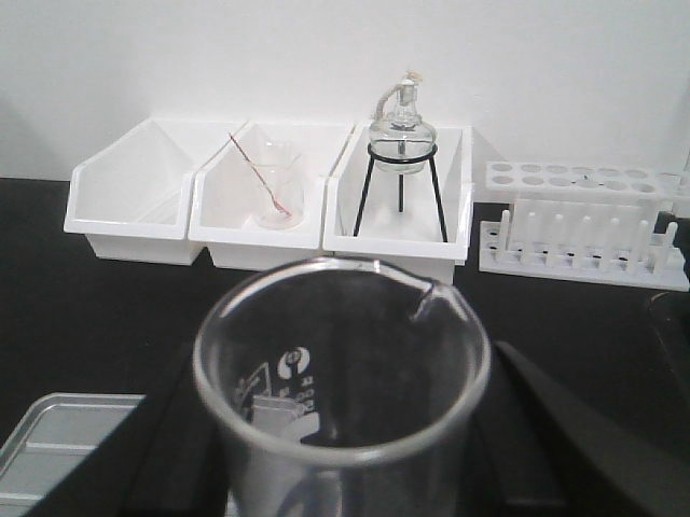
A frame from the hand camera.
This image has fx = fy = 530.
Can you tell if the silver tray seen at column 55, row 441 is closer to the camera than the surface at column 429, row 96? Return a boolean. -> true
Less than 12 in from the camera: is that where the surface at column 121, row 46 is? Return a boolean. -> false
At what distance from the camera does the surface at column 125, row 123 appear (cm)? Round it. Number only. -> 81
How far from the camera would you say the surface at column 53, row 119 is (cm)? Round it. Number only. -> 83
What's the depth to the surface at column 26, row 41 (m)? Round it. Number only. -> 0.77
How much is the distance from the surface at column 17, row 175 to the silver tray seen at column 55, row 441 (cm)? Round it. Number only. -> 63
